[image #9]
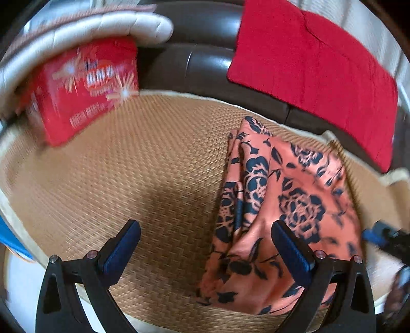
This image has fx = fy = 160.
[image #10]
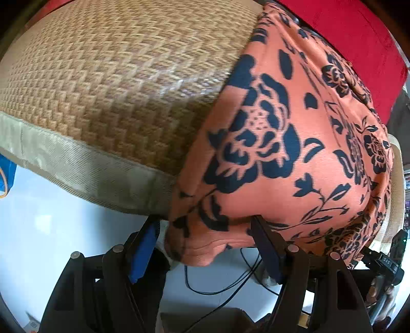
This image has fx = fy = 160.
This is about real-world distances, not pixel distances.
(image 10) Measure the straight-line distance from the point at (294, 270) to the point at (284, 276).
6 mm.
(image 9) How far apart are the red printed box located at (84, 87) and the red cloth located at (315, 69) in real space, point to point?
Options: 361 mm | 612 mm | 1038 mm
612 mm
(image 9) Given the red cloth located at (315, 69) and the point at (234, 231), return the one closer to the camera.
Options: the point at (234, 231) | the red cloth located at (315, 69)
the point at (234, 231)
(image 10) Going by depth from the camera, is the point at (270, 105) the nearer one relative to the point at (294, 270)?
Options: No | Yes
No
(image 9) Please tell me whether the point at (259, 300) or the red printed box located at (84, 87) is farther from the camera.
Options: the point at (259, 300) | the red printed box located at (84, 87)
the red printed box located at (84, 87)
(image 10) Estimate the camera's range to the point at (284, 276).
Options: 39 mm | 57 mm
57 mm
